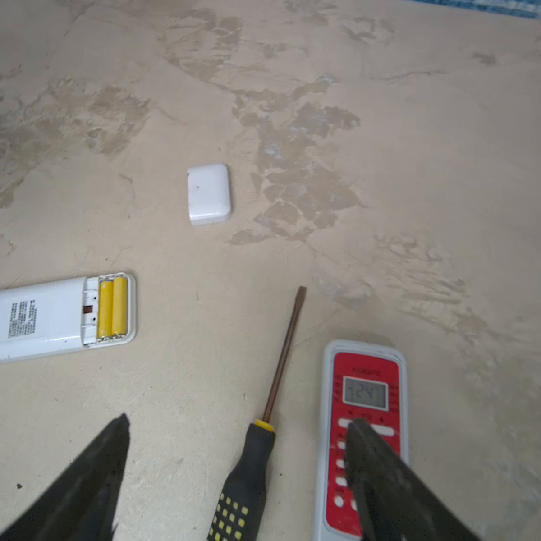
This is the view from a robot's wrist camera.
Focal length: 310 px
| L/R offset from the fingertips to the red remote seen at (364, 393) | Right by 0.08 m |
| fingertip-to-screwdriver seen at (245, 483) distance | 0.11 m |
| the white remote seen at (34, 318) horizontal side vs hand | Left |
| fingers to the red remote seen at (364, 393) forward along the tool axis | 0.08 m |
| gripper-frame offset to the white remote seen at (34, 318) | Left by 0.16 m; down by 0.05 m; forward by 0.13 m |
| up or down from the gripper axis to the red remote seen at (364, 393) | Down |
